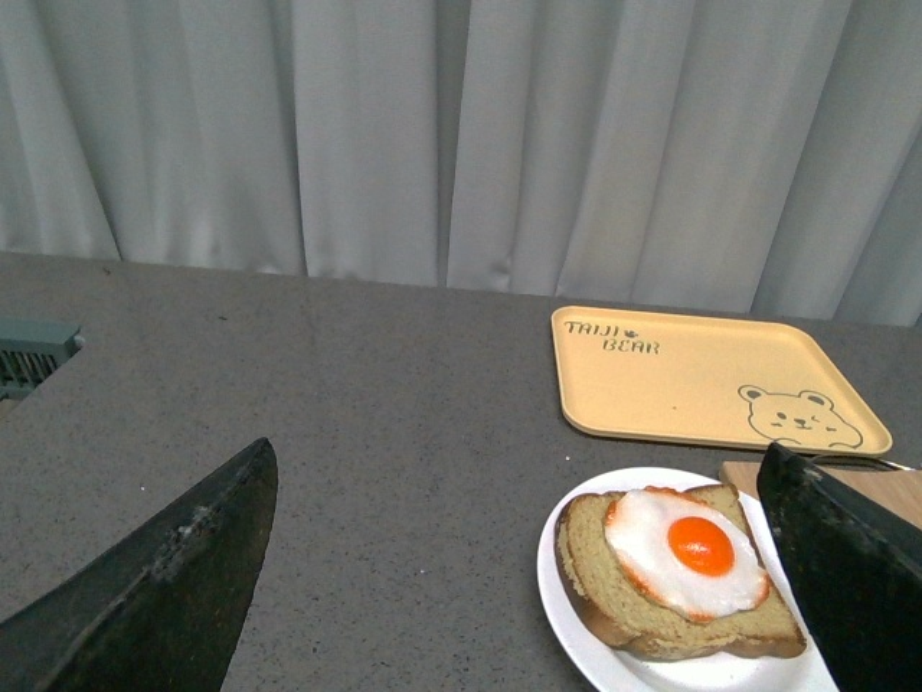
Question: gripper to the plate at [615, 672]: go left or go right?
Answer: That's right.

Question: How far forward must the end effector still travel before its fingertips draw level with the plate at [615, 672]? Round it.
Answer: About 11 cm along the axis.

